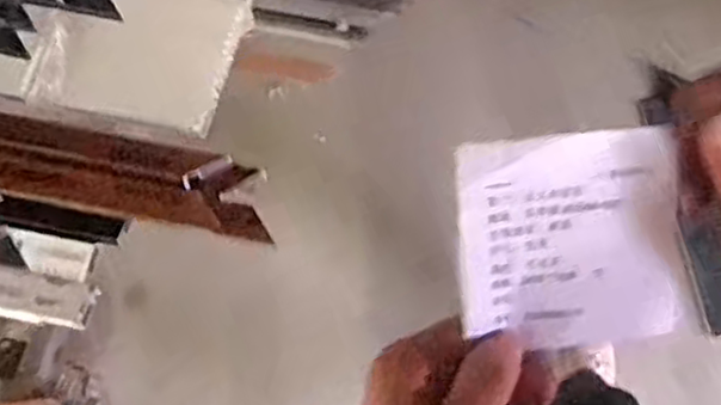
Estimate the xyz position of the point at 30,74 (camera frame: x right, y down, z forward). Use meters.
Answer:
(-0.434, -0.172, 1.165)

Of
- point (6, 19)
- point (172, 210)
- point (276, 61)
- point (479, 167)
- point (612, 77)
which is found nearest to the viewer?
point (479, 167)

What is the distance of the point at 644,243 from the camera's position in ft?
1.245

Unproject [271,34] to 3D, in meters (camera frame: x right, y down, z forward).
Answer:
(-0.166, -0.320, 1.599)

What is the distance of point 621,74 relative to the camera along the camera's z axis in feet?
5.865

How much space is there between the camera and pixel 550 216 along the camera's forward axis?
37.8cm

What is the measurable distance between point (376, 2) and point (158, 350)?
774 mm

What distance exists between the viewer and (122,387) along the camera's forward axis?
5.306 ft

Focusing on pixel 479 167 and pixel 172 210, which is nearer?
pixel 479 167

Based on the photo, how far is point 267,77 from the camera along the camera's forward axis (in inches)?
64.22

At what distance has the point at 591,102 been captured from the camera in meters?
1.639

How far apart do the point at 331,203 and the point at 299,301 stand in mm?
202

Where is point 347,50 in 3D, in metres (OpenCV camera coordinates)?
(-0.023, -0.297, 1.637)

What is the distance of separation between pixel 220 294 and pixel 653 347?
82.6 centimetres

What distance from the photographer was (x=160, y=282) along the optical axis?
65.28 inches

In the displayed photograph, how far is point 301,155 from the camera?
168.6 centimetres

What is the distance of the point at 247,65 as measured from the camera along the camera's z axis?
161.3 centimetres

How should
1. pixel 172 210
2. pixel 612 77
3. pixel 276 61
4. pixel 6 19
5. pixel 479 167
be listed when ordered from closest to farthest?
pixel 479 167, pixel 172 210, pixel 6 19, pixel 276 61, pixel 612 77

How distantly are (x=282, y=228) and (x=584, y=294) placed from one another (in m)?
1.320

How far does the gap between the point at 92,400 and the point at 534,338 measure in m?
1.290

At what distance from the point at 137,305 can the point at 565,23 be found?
42.59 inches

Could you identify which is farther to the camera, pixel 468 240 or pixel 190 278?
pixel 190 278

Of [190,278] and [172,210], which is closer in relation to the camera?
[172,210]
